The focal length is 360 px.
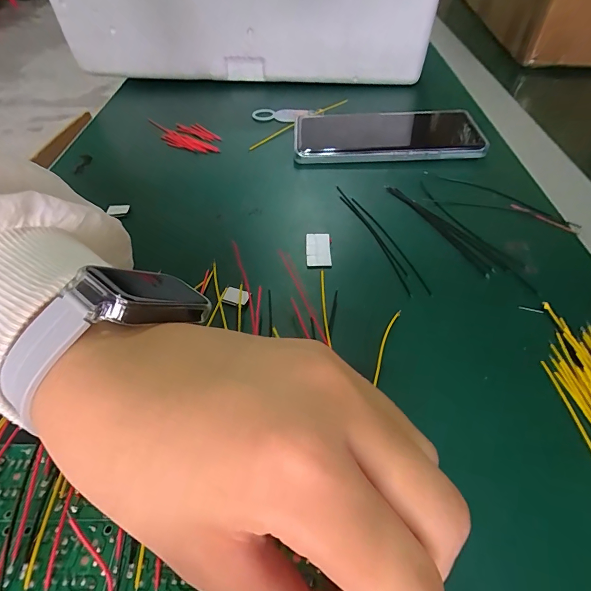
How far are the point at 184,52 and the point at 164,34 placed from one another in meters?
0.023

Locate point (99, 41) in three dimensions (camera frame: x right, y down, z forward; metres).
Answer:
(-0.206, -0.267, 0.377)

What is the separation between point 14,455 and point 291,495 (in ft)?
0.429

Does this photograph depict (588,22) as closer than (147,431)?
No

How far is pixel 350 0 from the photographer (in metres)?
0.328

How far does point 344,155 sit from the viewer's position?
0.297 m

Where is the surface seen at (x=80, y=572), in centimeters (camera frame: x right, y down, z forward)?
(-7.0, 9.0, 11.6)

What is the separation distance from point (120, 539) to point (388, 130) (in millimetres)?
374

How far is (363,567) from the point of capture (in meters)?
0.072

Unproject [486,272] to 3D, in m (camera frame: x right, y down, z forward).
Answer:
(0.116, -0.014, 0.217)

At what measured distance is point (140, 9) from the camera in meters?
0.355

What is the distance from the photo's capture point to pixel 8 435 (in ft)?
0.471

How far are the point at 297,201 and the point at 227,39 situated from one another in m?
0.198

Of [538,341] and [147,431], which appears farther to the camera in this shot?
[538,341]

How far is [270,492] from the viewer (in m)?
0.069

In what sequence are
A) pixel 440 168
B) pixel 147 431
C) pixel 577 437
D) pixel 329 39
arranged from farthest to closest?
pixel 329 39 → pixel 440 168 → pixel 577 437 → pixel 147 431

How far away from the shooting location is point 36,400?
98 millimetres

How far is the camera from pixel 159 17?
357mm

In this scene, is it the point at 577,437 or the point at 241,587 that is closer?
the point at 241,587

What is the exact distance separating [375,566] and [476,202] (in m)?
0.256

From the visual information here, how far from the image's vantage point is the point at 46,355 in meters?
0.100

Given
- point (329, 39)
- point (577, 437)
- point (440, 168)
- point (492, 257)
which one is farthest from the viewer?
point (329, 39)

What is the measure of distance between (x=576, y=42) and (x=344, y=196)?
0.409 metres
